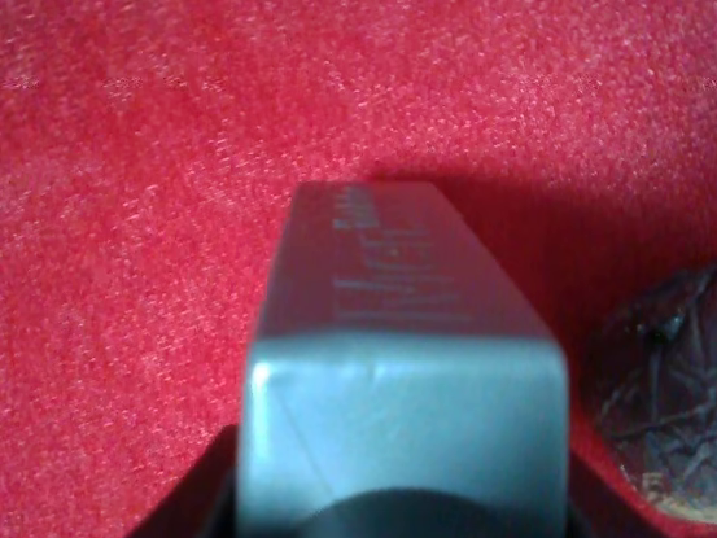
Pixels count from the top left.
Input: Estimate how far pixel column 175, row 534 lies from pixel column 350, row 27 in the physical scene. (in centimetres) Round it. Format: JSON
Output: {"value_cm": 15}
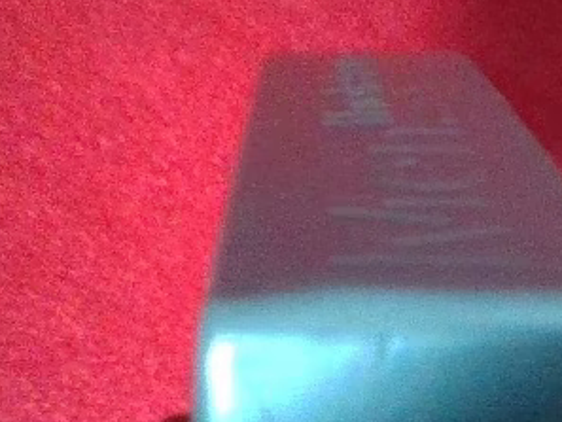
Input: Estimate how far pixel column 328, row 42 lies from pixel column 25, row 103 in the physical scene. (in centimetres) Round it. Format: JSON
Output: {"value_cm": 7}
